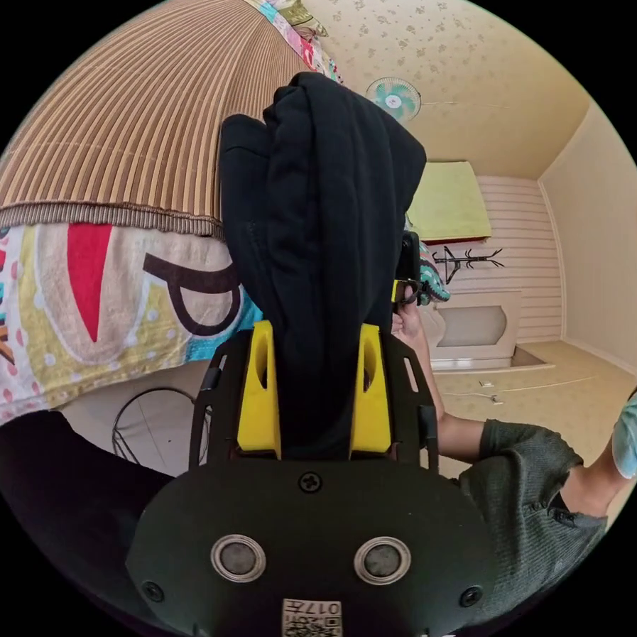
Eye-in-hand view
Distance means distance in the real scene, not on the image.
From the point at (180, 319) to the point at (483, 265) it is 2.71 m.
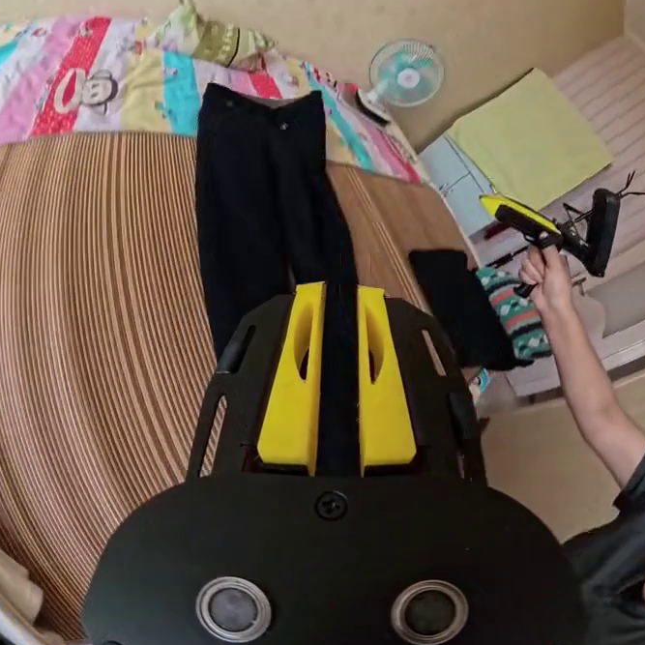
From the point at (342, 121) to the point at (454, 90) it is 1.27 m.
